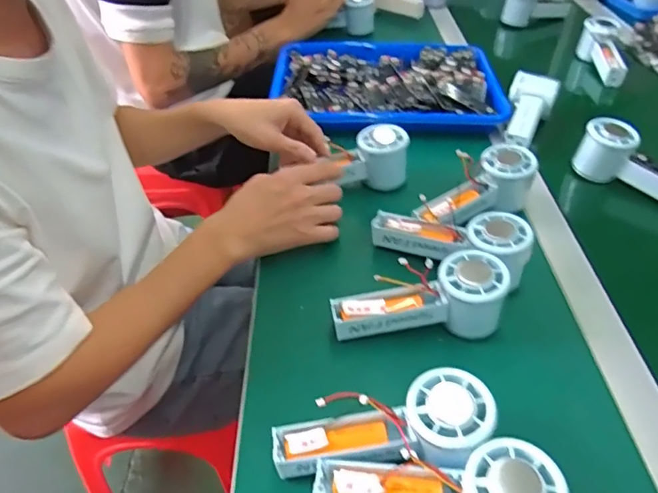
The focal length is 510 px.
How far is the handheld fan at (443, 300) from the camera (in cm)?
44.2
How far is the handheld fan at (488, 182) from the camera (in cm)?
54.6
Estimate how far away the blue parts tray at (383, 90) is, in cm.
76.2
